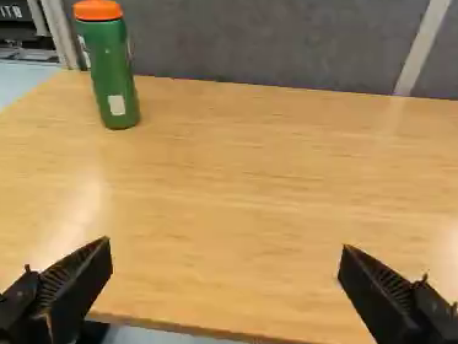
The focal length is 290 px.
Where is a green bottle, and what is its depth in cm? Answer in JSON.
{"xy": [100, 23], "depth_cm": 43.9}
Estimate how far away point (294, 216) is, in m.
0.407
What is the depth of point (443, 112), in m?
0.662
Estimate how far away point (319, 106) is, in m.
0.663
